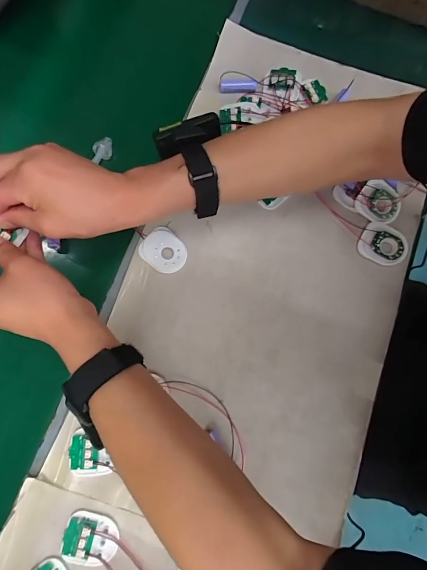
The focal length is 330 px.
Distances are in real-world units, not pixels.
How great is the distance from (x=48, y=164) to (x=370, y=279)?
0.376 meters

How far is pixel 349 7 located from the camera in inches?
19.11

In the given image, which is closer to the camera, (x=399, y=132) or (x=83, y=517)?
(x=399, y=132)

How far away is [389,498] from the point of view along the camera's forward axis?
1.722 ft

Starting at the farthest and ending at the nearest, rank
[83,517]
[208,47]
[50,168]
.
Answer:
[208,47], [83,517], [50,168]

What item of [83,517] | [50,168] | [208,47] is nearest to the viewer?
[50,168]

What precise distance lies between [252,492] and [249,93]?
462 millimetres

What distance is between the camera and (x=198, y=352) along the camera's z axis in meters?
0.392

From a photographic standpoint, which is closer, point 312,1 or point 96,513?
point 96,513

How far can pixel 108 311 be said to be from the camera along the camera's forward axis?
1.285ft

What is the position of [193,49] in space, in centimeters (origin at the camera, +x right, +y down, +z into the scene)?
(-5.0, -58.0, 81.1)

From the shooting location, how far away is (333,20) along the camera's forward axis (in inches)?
19.19

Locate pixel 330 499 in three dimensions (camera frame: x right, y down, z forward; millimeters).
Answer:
(132, 241, 369)

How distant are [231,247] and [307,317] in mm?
129

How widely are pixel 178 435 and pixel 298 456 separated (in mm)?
200

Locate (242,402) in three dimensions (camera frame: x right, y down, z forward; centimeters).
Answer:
(3.4, 13.7, 38.5)

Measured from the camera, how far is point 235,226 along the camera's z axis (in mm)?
414

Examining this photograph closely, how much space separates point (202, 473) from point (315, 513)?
22.7 centimetres

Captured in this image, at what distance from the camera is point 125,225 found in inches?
12.04

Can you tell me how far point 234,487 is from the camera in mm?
232

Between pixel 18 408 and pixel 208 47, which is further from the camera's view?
pixel 208 47

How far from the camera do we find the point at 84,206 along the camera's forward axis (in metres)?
0.281

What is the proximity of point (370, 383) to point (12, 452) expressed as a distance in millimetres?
506
